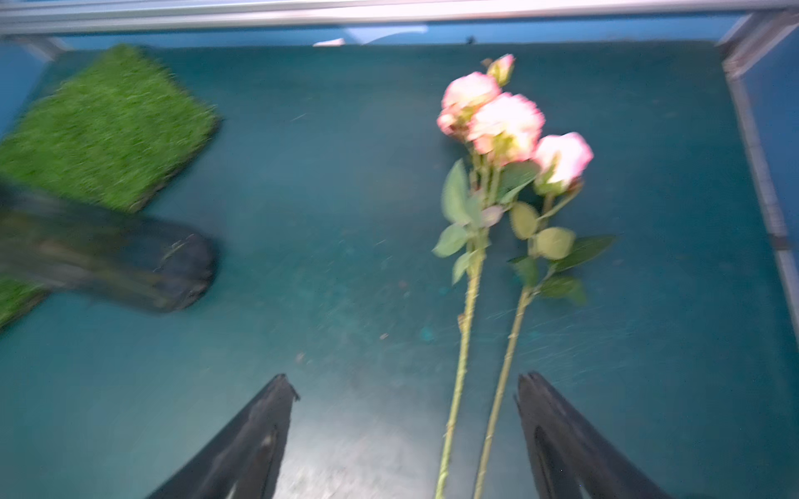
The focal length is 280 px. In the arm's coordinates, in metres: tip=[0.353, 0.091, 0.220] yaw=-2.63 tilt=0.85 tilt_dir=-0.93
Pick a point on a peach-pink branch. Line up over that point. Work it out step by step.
Peach-pink branch: pixel (497, 117)
Spot straight below the gripper: (428, 373)
Offset right in the picture ~ 0.083 m
Offset up in the picture ~ 0.232 m
Picture right, in the arm's axes = (cos(yaw), sin(yaw)) = (cos(-2.63), sin(-2.63)) = (-0.872, -0.490)
Picture up, in the arm's axes = (-sin(yaw), cos(yaw)) = (0.490, -0.872)
Move = offset right * picture right + offset up * picture up = 0.083 * (-0.872, -0.490) + 0.232 * (0.490, -0.872) = (0.041, -0.243) m
Target = tip + move = (0.353, 0.091) + (0.041, -0.243) = (0.394, -0.152) m
Length of the move = sqrt(0.041**2 + (-0.243)**2) = 0.246 m
Lined up to begin with (within 0.02 m)? 0.246 >= 0.02, so no
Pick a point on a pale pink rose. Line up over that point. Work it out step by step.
Pale pink rose: pixel (562, 156)
Spot straight below the gripper: (428, 373)
Offset right in the picture ~ 0.146 m
Offset up in the picture ~ 0.195 m
Picture right, in the arm's axes = (cos(yaw), sin(yaw)) = (cos(-2.63), sin(-2.63)) = (-0.872, -0.490)
Picture up, in the arm's axes = (-sin(yaw), cos(yaw)) = (0.490, -0.872)
Move = offset right * picture right + offset up * picture up = 0.146 * (-0.872, -0.490) + 0.195 * (0.490, -0.872) = (-0.032, -0.242) m
Target = tip + move = (0.353, 0.091) + (-0.032, -0.242) = (0.321, -0.151) m
Length of the move = sqrt((-0.032)**2 + (-0.242)**2) = 0.244 m
Lined up to begin with (within 0.02 m)? 0.244 >= 0.02, so no
